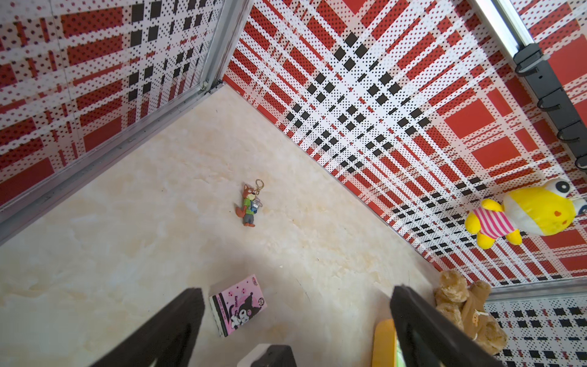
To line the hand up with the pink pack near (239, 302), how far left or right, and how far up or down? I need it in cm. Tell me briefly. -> Move 8.6 cm left and 20.6 cm down.
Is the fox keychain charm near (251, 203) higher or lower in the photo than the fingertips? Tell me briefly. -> The fox keychain charm near (251, 203) is higher in the photo.
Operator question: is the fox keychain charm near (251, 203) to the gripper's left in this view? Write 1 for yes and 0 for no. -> 1
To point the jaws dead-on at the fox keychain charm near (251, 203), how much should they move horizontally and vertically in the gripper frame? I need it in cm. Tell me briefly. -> Move the gripper 8.9 cm left and 13.5 cm down.
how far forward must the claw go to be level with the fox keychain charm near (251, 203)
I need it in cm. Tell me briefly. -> Approximately 28.7 cm.
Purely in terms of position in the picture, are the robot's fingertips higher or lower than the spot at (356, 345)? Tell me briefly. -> In the picture, the robot's fingertips appear higher than the spot at (356, 345).
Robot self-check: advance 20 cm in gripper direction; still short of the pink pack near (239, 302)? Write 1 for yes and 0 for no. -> 0
